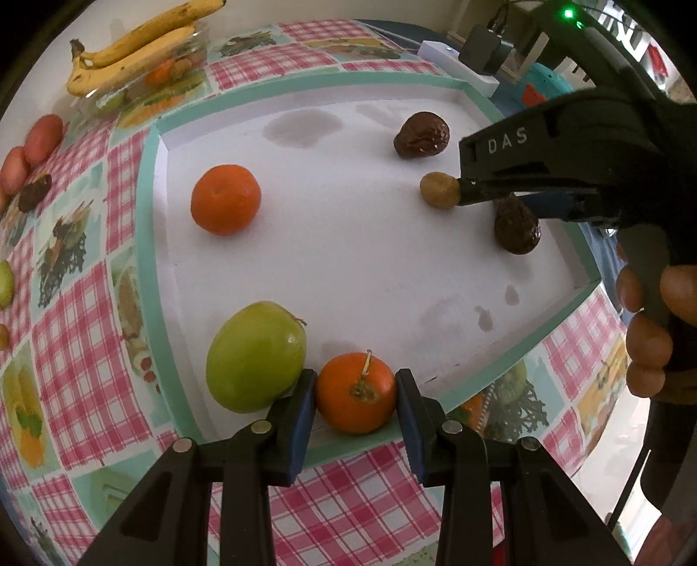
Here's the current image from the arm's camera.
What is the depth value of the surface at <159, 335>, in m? I'd estimate 0.104 metres.
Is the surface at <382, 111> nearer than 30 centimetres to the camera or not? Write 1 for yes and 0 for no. 1
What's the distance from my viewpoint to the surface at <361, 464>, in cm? It's about 12.1 centimetres away.
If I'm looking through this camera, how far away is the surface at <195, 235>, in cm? Approximately 13.6 centimetres.
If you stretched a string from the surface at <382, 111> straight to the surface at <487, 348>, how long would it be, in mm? It comes to 201 millimetres.
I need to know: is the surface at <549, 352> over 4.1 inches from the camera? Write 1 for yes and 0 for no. 1
